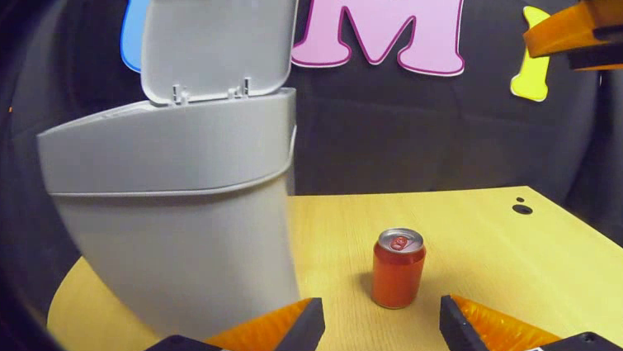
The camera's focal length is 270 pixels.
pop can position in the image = <397, 267>
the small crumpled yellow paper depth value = Not visible.
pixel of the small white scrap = Can't see any small white scrap.
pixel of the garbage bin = <178, 206>
